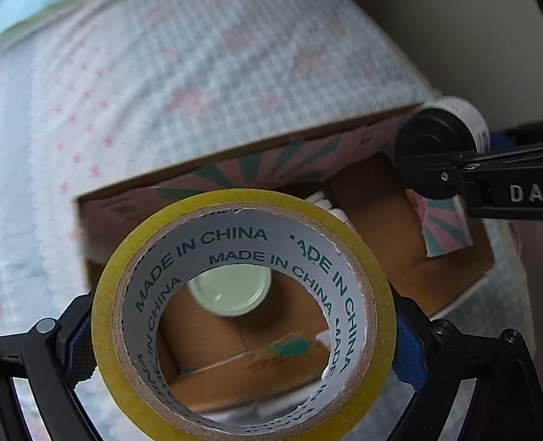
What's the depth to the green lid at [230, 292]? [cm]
23.0 cm

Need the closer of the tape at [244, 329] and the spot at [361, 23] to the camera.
the tape at [244, 329]

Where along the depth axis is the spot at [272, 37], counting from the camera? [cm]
34.5 cm

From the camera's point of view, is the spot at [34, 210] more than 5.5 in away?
yes

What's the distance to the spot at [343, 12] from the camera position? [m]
0.375 m

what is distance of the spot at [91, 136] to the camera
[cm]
28.7 cm

